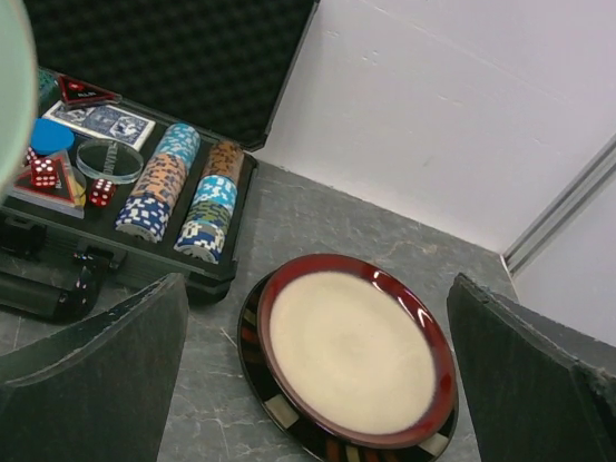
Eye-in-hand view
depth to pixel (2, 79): 26.0 cm
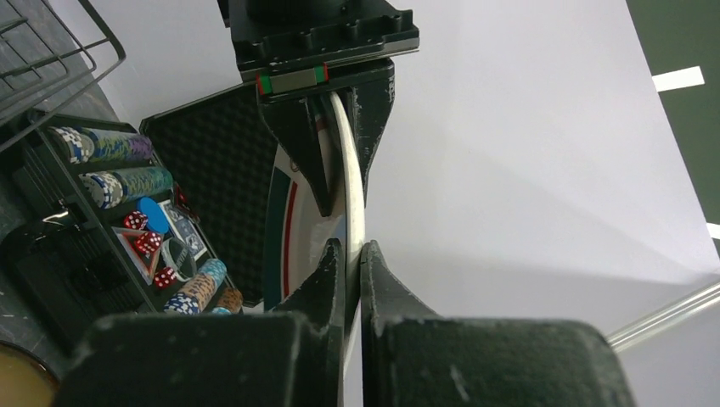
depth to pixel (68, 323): 31.4 cm
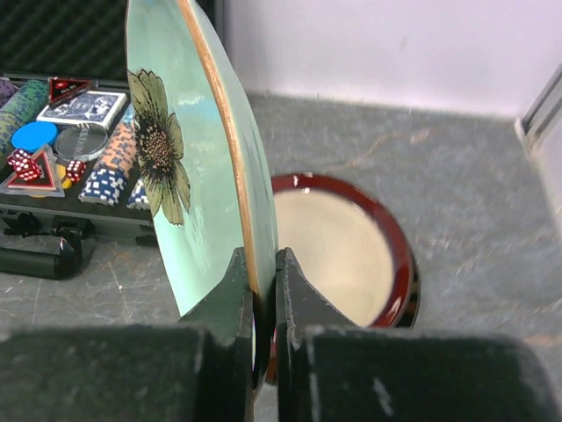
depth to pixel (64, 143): 42.1 cm
